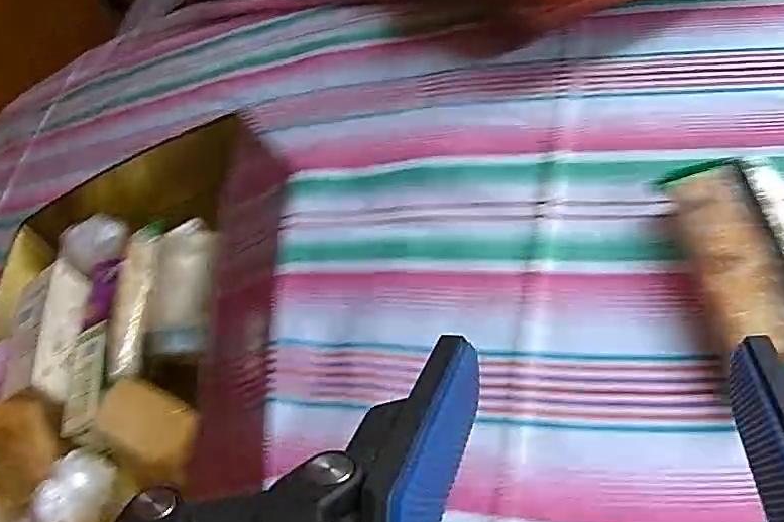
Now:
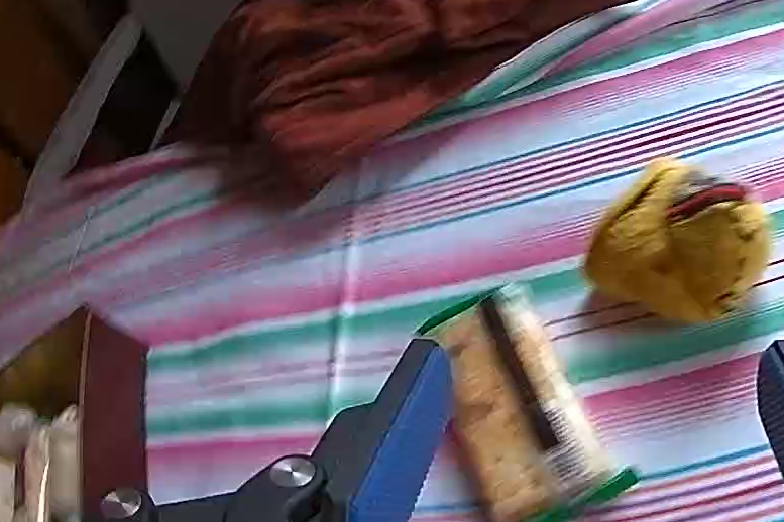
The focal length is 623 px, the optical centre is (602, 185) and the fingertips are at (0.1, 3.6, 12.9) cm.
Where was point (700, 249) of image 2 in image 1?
out of view
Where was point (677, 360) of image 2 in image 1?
out of view
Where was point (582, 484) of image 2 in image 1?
out of view
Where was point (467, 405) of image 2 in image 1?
[711, 255]
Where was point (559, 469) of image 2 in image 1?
out of view
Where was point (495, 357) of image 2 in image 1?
[745, 215]
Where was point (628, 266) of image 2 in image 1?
out of view
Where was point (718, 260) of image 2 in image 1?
out of view
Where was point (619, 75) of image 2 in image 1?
out of view
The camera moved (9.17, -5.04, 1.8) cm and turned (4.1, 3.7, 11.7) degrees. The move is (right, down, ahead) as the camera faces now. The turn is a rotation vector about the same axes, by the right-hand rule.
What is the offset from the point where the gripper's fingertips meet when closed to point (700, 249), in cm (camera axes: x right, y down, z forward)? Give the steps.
Match in image 1: out of view, so can't triangulate
Depth ≈ 22.9 cm
Right of the camera = (x − centre x) × depth / focal length = (700 − 602) × 22.9 / 623 = 3.6 cm
Down from the camera = (y − centre y) × depth / focal length = (249 − 185) × 22.9 / 623 = 2.4 cm
Offset = (right, down, depth) − fingertips = (3.6, 2.4, 22.9) − (0.1, 3.6, 12.9) = (3.5, -1.2, 10.0) cm
Between the fingers? no
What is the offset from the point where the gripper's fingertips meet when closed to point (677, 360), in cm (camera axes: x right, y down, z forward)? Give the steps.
Match in image 1: out of view, so can't triangulate
Depth ≈ 24.8 cm
Right of the camera ≈ 3.1 cm
Down from the camera ≈ 7.2 cm
Offset = (right, down, depth) − fingertips = (3.1, 7.2, 24.8) − (0.1, 3.6, 12.9) = (3.0, 3.6, 11.9) cm
Between the fingers? no
